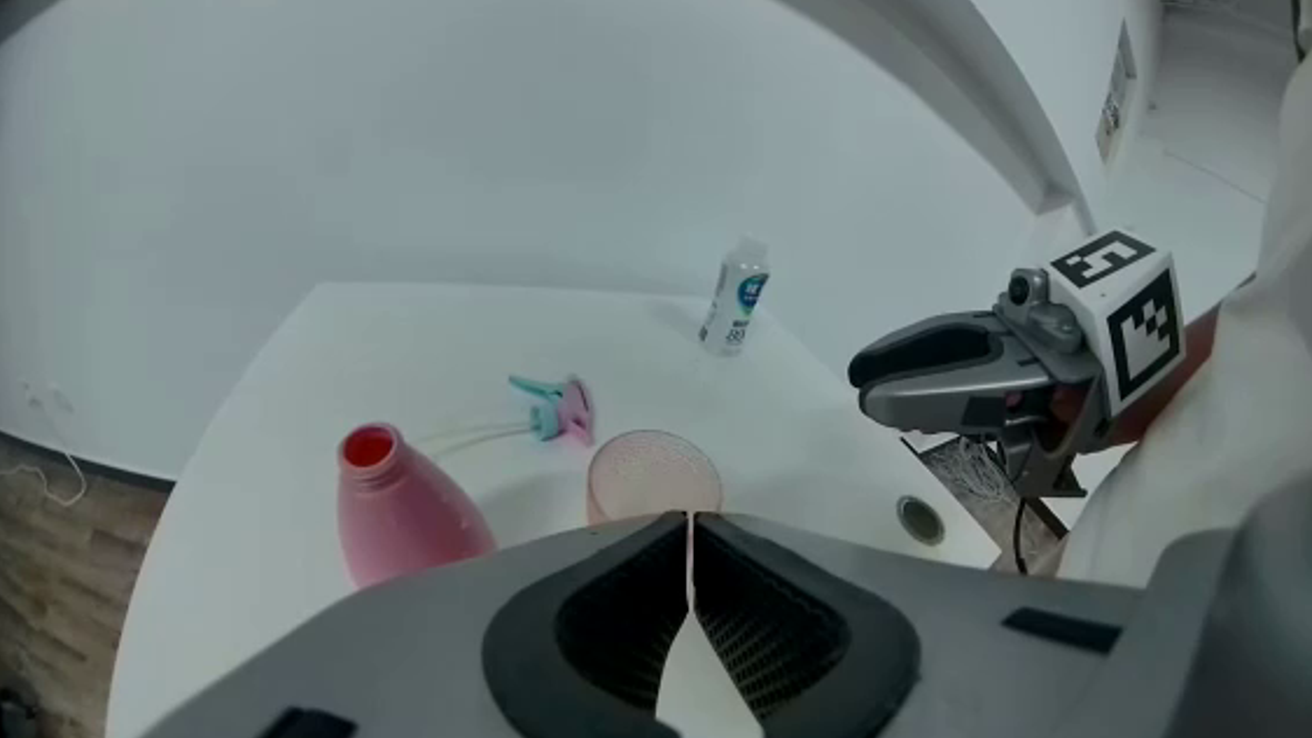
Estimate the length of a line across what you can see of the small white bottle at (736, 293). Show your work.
Actual span ~ 17.0 cm
Opposite edges: (715, 353), (755, 241)
Span in pixels = sqrt((755 - 715)**2 + (353 - 241)**2) = 119 px
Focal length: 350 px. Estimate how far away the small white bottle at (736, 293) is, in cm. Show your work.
Depth = focal length * actual span / span in pixels = 350 * 17.0 / 119 = 50.0 cm
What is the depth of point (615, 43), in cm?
42.9
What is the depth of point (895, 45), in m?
0.559
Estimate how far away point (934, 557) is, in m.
0.298
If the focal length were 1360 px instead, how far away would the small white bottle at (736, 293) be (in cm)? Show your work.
Depth = focal length * actual span / span in pixels = 1360 * 17.0 / 119 = 194.3 cm
